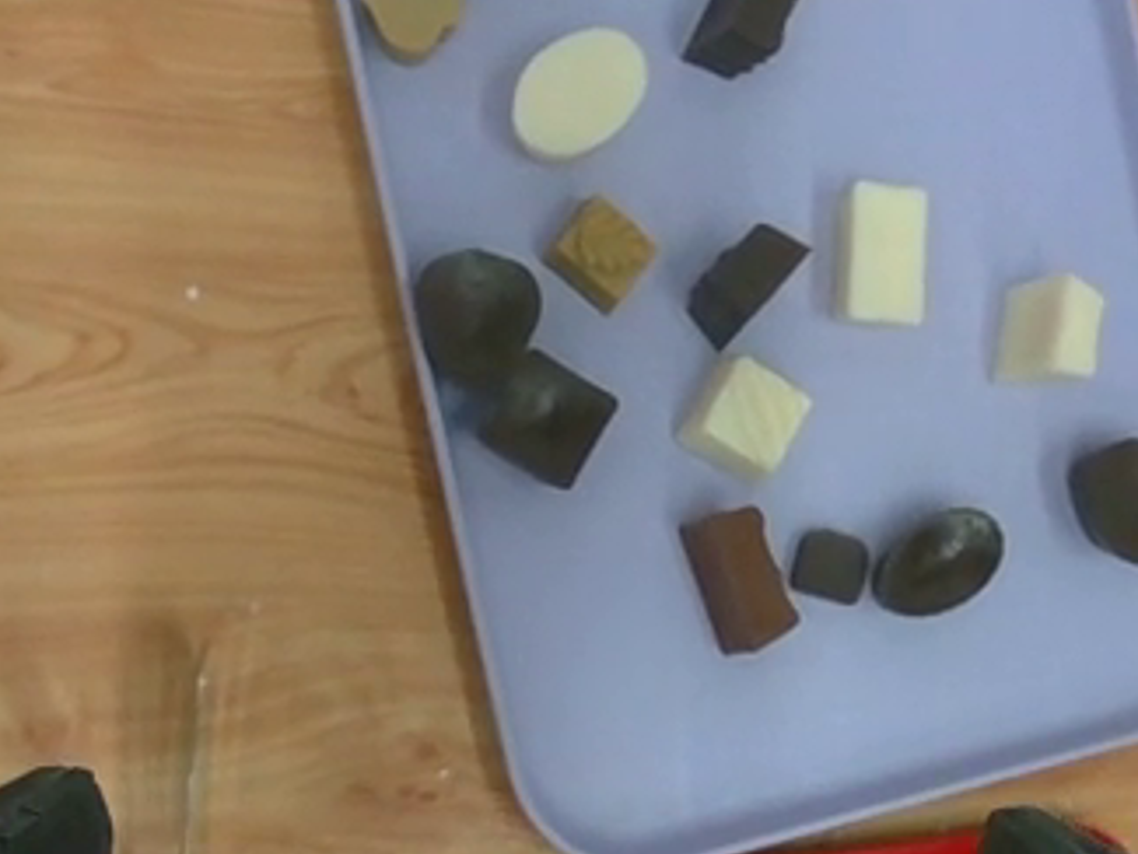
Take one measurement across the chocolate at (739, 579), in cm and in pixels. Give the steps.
Actual size ≈ 3.4 cm
Opposite edges: (716, 517), (764, 645)
Size in pixels = √((764 − 716)² + (645 − 517)²) = 137 px
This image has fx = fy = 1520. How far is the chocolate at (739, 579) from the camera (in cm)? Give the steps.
Depth = focal length × actual size / size in pixels = 1520 × 3.4 / 137 = 37.7 cm
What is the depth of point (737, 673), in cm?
40.2
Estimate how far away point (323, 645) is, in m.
0.379
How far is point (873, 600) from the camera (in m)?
0.411
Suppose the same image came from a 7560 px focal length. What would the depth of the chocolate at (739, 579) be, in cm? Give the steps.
Depth = focal length × actual size / size in pixels = 7560 × 3.4 / 137 = 187.6 cm
